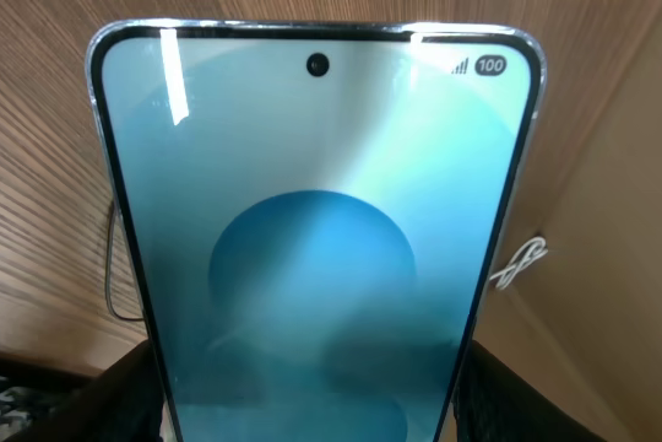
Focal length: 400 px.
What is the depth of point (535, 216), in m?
0.68
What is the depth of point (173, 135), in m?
0.06
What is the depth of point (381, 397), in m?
0.09
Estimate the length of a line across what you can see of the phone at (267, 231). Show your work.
Actual size ≈ 6.8 cm
Endpoints: (125, 230), (498, 235)
Size in pixels = √((498 − 125)² + (235 − 230)²) = 373 px
